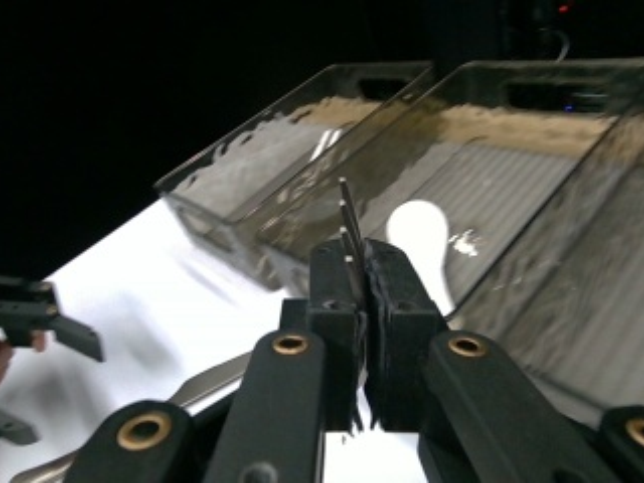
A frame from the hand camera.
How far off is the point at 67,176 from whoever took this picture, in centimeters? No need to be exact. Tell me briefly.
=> Somewhere near 90 centimeters.
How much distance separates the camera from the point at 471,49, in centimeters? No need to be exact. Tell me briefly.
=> Maybe 132 centimeters.
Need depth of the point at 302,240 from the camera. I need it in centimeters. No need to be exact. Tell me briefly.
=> 36 centimeters, roughly.
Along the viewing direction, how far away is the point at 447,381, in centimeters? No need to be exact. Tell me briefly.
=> The camera is 6 centimeters from the point at 447,381.
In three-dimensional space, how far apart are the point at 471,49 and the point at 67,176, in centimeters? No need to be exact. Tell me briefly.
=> Around 116 centimeters.
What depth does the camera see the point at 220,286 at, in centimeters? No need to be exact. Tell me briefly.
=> Looks like 40 centimeters.
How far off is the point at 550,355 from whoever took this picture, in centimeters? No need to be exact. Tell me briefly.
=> I'd say 24 centimeters.
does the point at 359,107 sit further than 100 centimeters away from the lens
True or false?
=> False
